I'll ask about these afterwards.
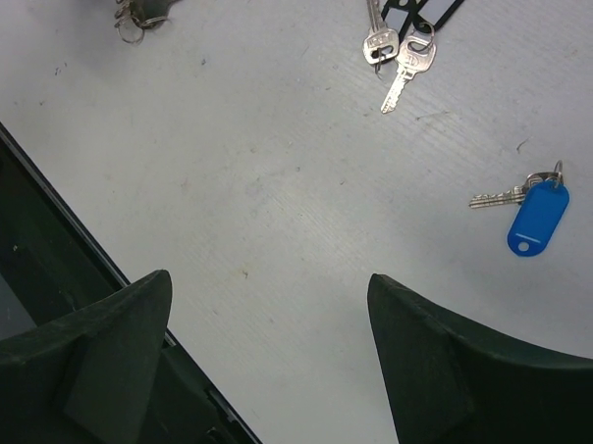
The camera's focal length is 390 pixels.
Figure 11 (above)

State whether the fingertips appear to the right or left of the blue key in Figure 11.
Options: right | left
left
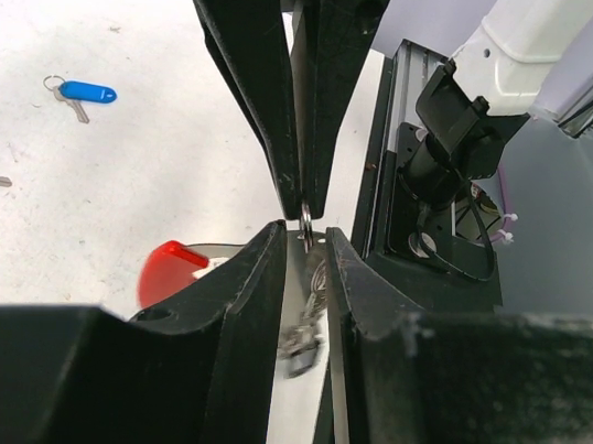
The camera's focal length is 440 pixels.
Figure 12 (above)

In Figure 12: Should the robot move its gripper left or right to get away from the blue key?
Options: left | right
right
